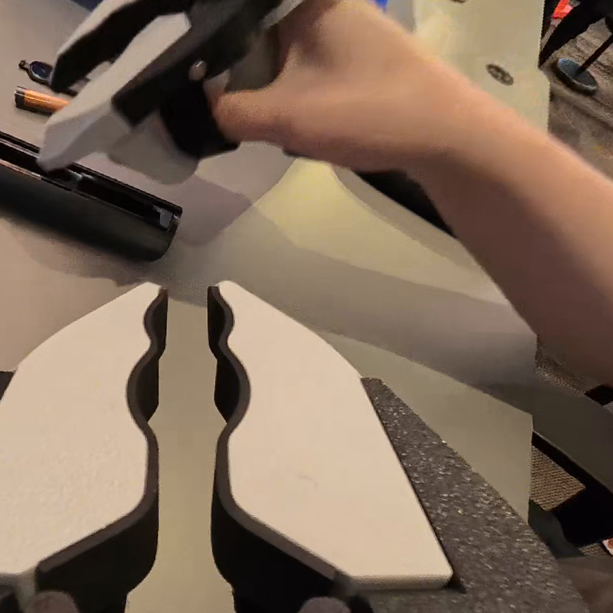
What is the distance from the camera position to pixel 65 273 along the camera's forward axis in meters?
0.253

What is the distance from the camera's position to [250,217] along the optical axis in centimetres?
34.1

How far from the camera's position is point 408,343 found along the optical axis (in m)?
0.345

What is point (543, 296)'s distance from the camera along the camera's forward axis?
12.38 inches

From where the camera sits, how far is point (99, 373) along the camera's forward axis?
0.089 m

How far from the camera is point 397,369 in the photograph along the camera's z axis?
328 millimetres

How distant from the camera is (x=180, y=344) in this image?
0.868ft

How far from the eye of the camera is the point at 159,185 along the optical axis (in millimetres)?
319

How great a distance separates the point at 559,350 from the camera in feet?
1.145
